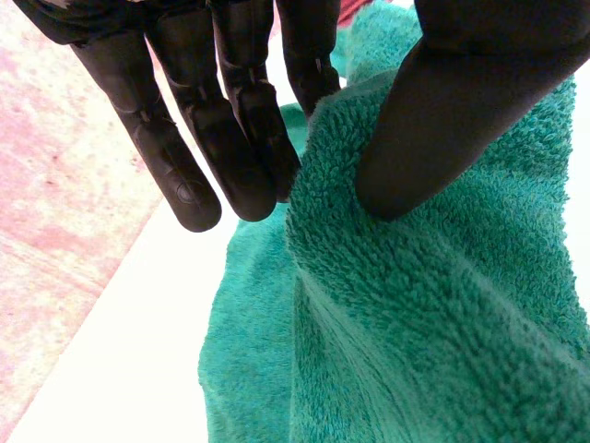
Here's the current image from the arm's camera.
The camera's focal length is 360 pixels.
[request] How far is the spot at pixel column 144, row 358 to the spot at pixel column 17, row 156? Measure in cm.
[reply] Roughly 37.3 cm.
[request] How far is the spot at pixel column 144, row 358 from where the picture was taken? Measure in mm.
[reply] Maybe 345 mm.
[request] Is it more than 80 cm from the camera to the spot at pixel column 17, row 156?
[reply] Nope
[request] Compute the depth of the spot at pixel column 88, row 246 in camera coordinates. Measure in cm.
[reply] Somewhere near 56.0 cm.
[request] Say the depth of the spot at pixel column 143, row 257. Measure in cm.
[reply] It's roughly 53.0 cm from the lens.
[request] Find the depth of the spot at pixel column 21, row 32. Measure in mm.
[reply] I'd estimate 527 mm.
